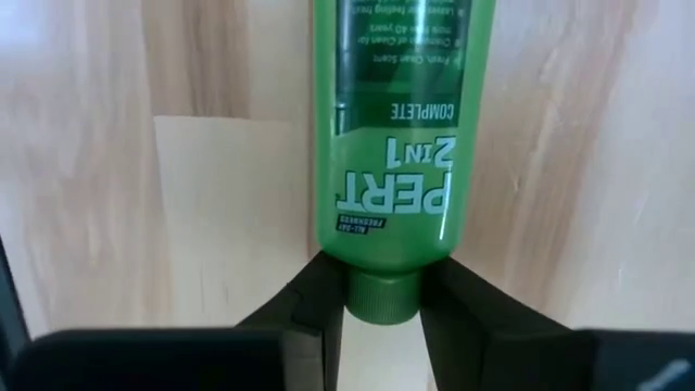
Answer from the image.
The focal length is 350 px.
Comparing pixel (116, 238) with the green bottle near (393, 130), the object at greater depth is pixel (116, 238).
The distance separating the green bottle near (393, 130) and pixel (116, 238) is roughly 94 mm.
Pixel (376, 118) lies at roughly 68 mm from the camera.
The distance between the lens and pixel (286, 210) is 106 mm.
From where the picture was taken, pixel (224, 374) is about 37 mm away.
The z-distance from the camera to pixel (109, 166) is 102 mm.
